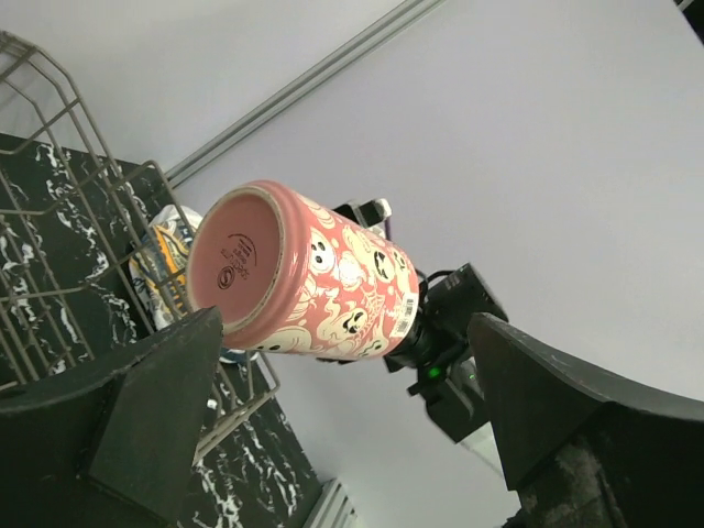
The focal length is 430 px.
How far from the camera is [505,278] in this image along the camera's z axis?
78.5 centimetres

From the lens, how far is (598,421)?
0.243 ft

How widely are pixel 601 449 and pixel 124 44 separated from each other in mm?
669

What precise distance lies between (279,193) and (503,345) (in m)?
0.123

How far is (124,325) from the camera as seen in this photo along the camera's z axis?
60.9 cm

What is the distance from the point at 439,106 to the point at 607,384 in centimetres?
78.2

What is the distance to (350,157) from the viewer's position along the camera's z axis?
84.4 cm

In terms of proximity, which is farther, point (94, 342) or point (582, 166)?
point (582, 166)

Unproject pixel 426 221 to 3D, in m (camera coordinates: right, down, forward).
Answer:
(0.138, -0.088, 0.815)

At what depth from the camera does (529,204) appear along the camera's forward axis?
2.502 ft

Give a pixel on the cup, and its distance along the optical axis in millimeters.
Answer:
(298,274), 184 millimeters

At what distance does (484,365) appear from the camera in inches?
5.36

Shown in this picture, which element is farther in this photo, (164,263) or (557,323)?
(557,323)

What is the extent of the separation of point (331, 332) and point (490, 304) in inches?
8.61

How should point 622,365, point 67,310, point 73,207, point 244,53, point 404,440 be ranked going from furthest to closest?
point 404,440, point 622,365, point 244,53, point 73,207, point 67,310

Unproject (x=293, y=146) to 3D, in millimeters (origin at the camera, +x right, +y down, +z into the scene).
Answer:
(-123, -246, 871)

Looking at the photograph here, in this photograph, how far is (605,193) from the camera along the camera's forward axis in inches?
28.62

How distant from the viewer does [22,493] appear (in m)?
0.062
